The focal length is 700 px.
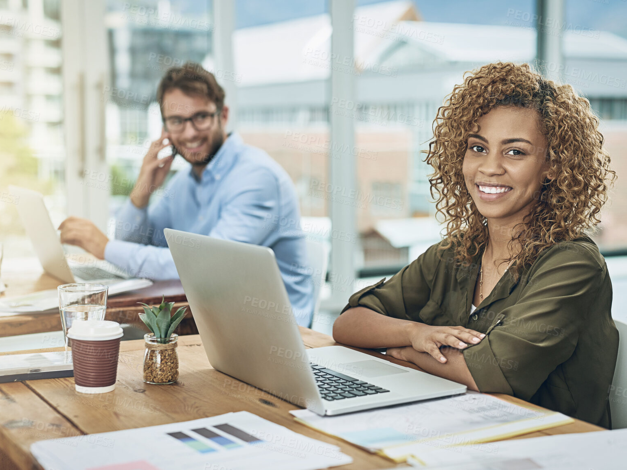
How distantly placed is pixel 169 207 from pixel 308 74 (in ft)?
5.49

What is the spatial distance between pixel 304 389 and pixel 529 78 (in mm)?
842

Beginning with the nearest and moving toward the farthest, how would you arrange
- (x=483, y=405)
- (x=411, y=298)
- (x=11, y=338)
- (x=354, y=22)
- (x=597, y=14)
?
(x=483, y=405) < (x=411, y=298) < (x=11, y=338) < (x=354, y=22) < (x=597, y=14)

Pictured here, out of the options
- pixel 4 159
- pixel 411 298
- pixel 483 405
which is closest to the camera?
pixel 483 405

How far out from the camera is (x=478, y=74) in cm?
153

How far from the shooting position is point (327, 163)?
418 centimetres

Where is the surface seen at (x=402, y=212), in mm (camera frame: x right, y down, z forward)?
(571, -144, 4510)

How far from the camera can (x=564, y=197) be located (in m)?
1.41

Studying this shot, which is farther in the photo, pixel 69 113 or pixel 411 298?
pixel 69 113

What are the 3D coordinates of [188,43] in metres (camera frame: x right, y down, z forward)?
(-0.67, -1.03, 3.78)

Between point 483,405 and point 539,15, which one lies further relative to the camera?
point 539,15

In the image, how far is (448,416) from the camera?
3.28 feet

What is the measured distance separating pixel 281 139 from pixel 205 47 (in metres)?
0.71

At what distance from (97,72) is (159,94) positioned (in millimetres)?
1073

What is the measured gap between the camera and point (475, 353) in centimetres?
116

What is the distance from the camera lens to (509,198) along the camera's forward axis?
1426 millimetres

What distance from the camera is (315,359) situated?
1.29 metres

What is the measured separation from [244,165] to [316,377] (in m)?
1.39

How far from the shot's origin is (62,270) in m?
2.09

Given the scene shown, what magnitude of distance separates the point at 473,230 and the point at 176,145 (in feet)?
4.59

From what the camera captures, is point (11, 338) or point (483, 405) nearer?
point (483, 405)

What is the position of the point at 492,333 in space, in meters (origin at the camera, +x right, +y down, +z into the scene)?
(0.31, 0.17, 1.20)

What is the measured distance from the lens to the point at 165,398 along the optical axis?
108 centimetres
